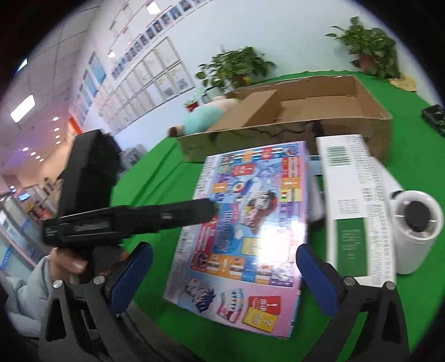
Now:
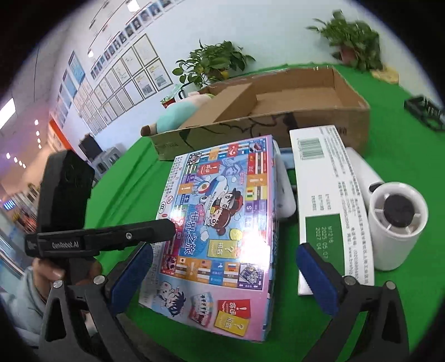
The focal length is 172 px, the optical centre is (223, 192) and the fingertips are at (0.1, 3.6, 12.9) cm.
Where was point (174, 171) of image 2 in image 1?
[206, 171]
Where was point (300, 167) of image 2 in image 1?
[327, 173]
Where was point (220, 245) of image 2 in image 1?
[254, 243]
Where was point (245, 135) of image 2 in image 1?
[274, 140]
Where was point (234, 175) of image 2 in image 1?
[268, 177]
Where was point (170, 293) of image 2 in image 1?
[199, 289]
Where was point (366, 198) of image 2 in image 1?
[389, 204]
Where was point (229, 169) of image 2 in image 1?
[264, 171]
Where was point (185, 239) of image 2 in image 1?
[219, 237]
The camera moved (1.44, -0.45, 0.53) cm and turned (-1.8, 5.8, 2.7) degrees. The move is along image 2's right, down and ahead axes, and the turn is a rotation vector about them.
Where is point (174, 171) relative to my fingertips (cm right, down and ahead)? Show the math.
Same point in image 1: (206, 171)
Lens distortion: too large to triangulate
Estimated depth ≈ 19.4 cm
Right of the camera ≈ -5.8 cm
Down from the camera ≈ -2.4 cm
Offset = (right, down, depth) - fingertips = (-5.8, -2.4, 19.4) - (0.1, 3.6, 12.9) = (-5.9, -6.0, 6.5) cm
Would closing now pinch that exact spot? no
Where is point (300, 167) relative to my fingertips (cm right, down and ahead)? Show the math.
Same point in image 1: (327, 173)
Lens distortion: too large to triangulate
Estimated depth ≈ 14.9 cm
Right of the camera ≈ 7.2 cm
Down from the camera ≈ -2.3 cm
Offset = (right, down, depth) - fingertips = (7.2, -2.3, 14.9) - (0.1, 3.6, 12.9) = (7.1, -5.9, 2.0) cm
Would closing now pinch that exact spot? no
